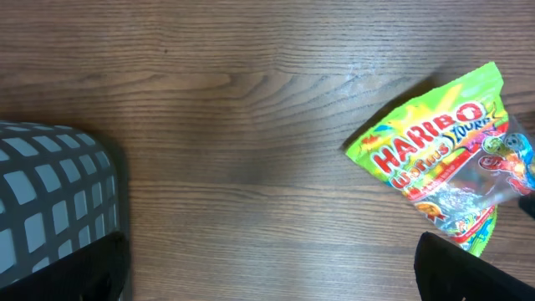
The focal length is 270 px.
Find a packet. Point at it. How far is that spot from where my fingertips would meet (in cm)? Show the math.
Where the fingertips would meet: pixel (265, 247), depth ≈ 9.5 cm
Packet: pixel (440, 150), depth ≈ 26.3 cm
Forward = object depth - fingertip depth = 26.3 - 9.5 = 16.8 cm
Right of the fingertips ≈ 16.9 cm
Down from the fingertips ≈ -3.5 cm
Straight-line distance = √(forward² + right² + down²) = √(16.8² + 16.9² + (-3.5)²) = 24.1 cm
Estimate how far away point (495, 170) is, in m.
0.25
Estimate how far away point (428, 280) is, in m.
0.09
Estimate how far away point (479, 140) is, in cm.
25.3
